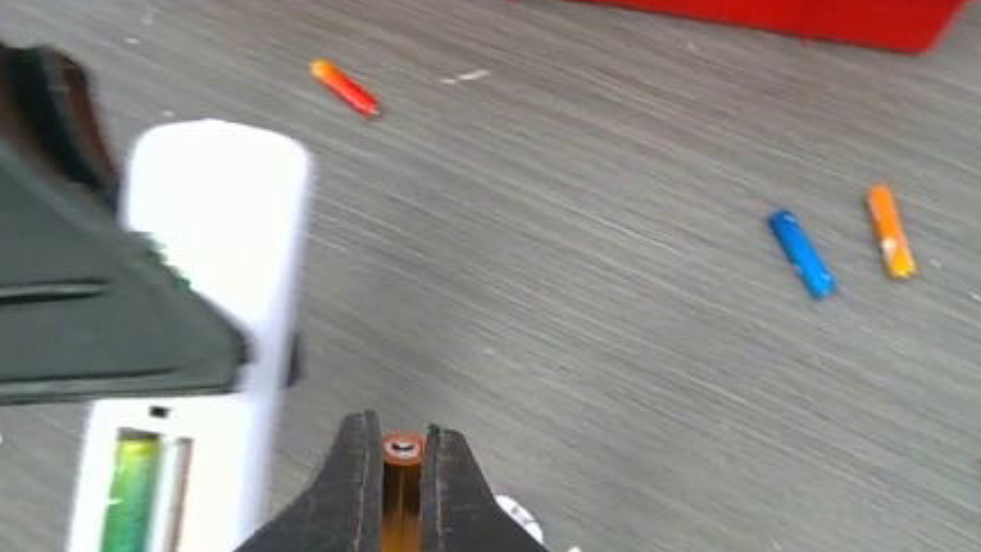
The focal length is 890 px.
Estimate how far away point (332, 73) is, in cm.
45.2
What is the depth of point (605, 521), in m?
0.374
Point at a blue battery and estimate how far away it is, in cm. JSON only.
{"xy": [784, 223], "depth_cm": 39.4}
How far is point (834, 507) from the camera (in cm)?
36.2
